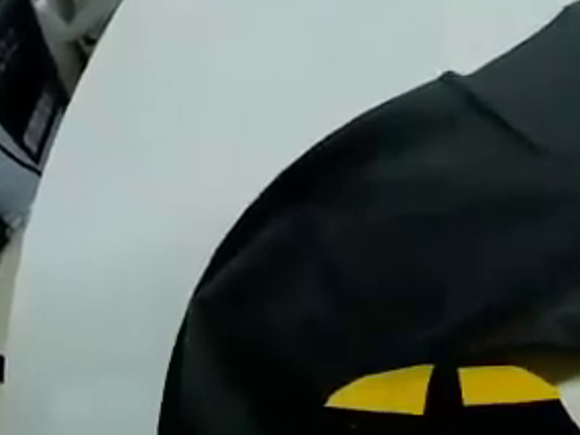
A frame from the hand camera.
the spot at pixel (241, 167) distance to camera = 21 centimeters.
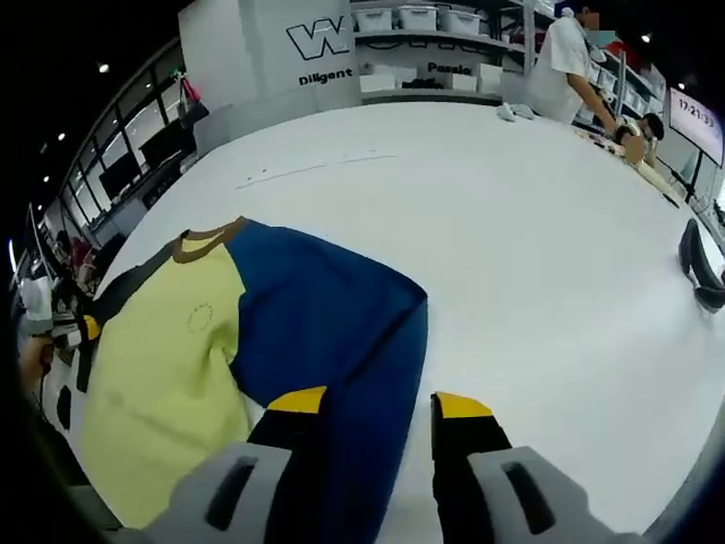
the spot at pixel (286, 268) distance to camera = 20 centimeters.
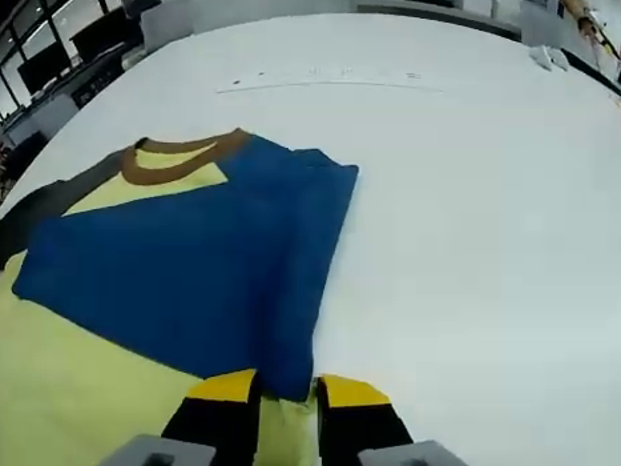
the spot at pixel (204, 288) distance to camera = 15 centimeters.
